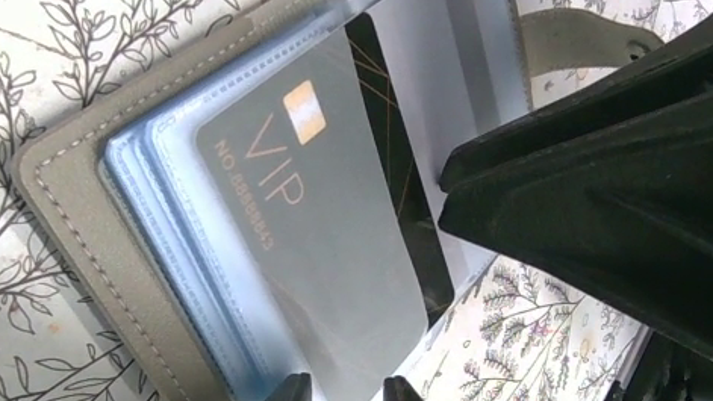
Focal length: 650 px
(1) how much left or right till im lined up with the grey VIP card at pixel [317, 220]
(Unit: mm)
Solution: Left: 6 mm.
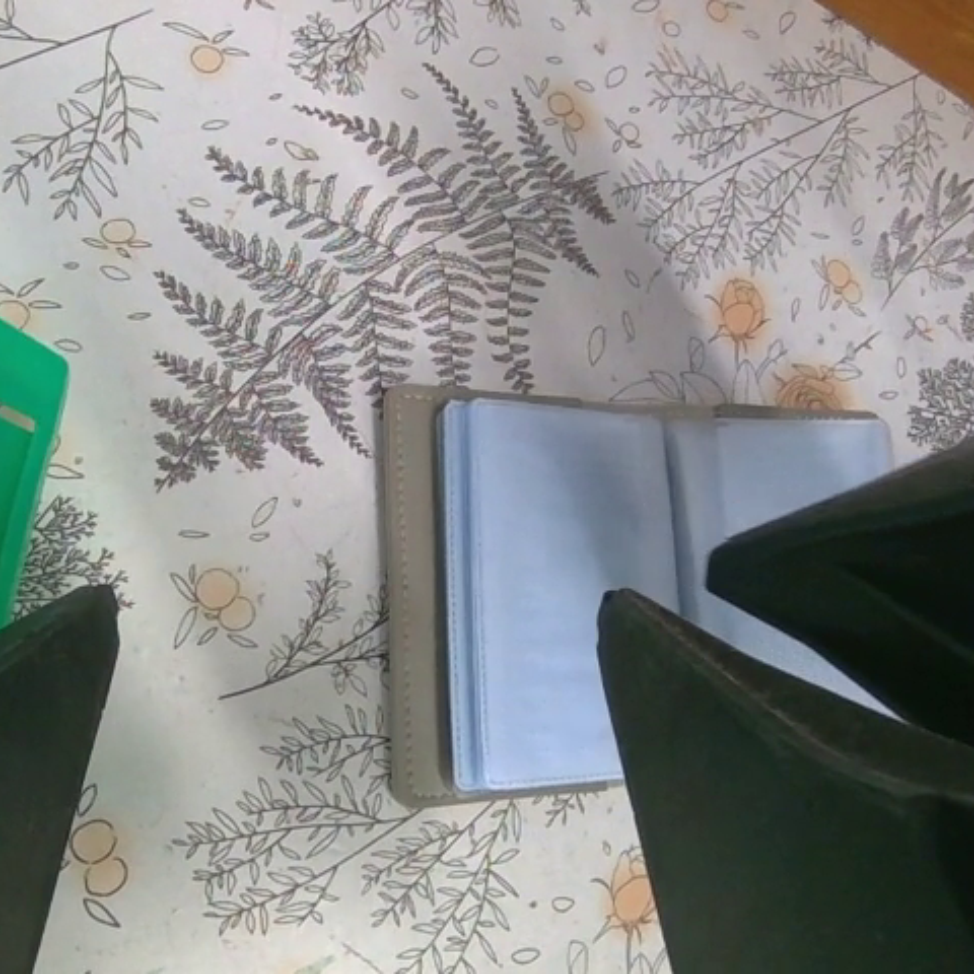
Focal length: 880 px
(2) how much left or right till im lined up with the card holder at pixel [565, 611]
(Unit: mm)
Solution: Right: 51 mm.
